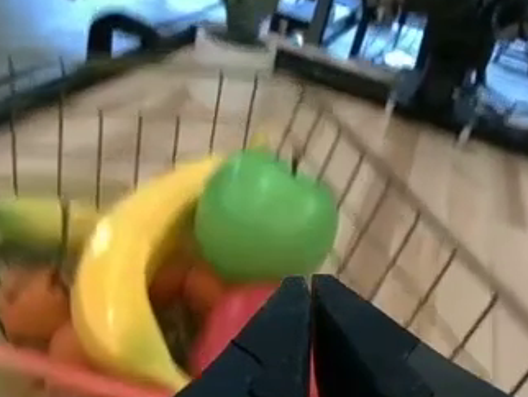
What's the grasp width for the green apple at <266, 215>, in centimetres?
7.5cm.
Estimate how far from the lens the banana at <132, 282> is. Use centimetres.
24.7cm.
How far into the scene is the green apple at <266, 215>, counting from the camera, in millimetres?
273mm.
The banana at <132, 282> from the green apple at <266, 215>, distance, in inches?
2.9in.
